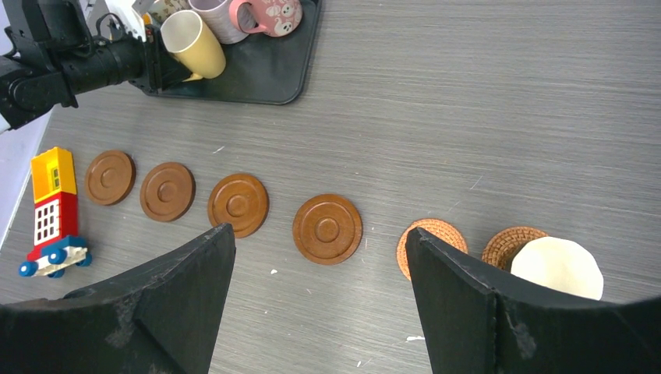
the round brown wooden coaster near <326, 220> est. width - 108 millimetres
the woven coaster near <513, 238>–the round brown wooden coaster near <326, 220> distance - 265 millimetres
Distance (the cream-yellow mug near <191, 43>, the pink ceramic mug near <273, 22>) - 145 millimetres
